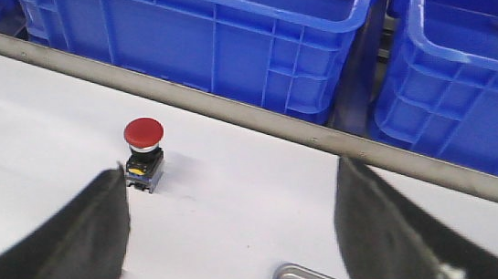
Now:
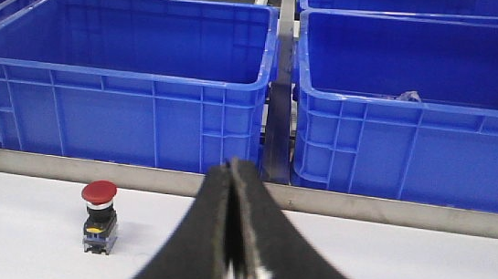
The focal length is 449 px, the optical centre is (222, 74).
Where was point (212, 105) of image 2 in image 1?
[286, 40]
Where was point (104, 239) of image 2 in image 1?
[147, 180]
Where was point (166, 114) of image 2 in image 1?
[228, 40]
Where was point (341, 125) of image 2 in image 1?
[452, 88]
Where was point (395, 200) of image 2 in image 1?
[495, 175]
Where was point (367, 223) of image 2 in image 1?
[453, 193]
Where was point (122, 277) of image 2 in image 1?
[164, 224]
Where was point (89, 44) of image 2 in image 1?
out of view
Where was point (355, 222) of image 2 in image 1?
[438, 190]
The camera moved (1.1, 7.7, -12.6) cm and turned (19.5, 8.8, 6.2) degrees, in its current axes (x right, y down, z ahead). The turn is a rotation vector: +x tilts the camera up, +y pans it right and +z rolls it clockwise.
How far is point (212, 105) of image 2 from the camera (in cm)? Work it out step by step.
Match in image 1: (286, 40)
Lens distortion: small
With the camera's turn undone = (286, 40) rotated by (-19.5, -8.8, -6.2) degrees = (221, 192)
Shift in y = 192 − 105 = 87 px
Pixels from centre = 192 − 74 = 118 px
Depth = (focal length × move down − pixels from centre × move ahead) ÷ shift = (449 × 7.7 − 118 × (-12.6)) ÷ 87 = (3457.3 − (-1486.8)) ÷ 87 = 4944.1 ÷ 87 = 56.8 cm
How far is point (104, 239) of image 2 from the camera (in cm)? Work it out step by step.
Match in image 1: (147, 180)
Lens distortion: small
With the camera's turn undone = (147, 180) rotated by (-19.5, -8.8, -6.2) degrees = (78, 386)
Shift in y = 386 − 239 = 147 px
Pixels from centre = 386 − 74 = 312 px
Depth = (focal length × move down − pixels from centre × move ahead) ÷ shift = (449 × 7.7 − 312 × (-12.6)) ÷ 147 = (3457.3 − (-3931.2)) ÷ 147 = 7388.5 ÷ 147 = 50.3 cm
